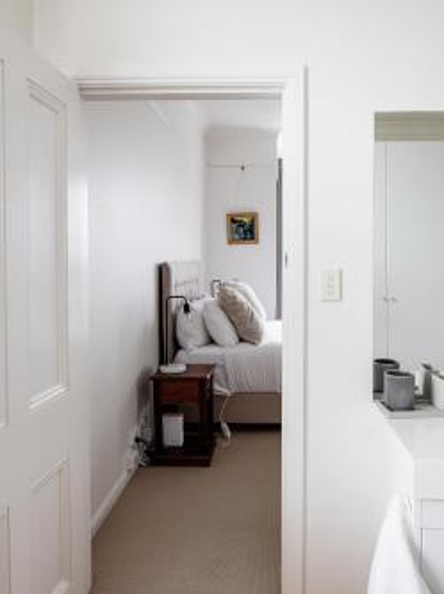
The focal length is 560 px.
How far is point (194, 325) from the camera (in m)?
4.250
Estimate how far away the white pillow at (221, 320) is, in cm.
431.6
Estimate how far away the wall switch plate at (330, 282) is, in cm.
195.2
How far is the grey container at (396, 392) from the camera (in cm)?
186.1
